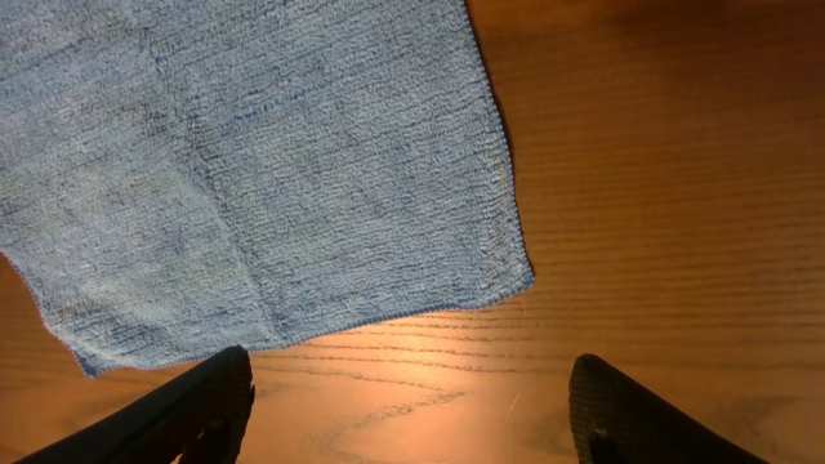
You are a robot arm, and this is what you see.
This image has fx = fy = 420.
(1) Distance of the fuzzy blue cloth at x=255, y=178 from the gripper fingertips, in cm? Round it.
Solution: The separation between the fingertips and the fuzzy blue cloth at x=255, y=178 measures 15 cm.
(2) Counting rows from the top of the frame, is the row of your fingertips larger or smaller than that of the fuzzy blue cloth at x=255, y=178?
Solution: The row number is larger for the fingertips.
